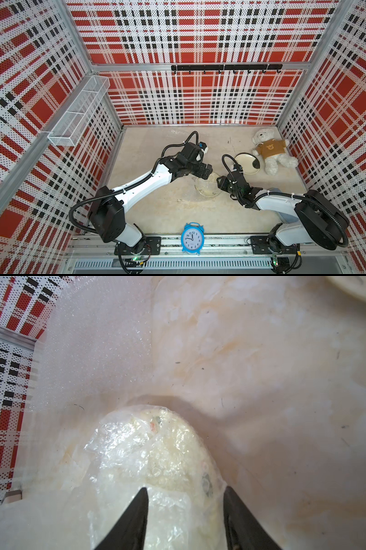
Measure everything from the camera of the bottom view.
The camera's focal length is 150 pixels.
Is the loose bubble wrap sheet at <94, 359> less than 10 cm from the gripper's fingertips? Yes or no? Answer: No.
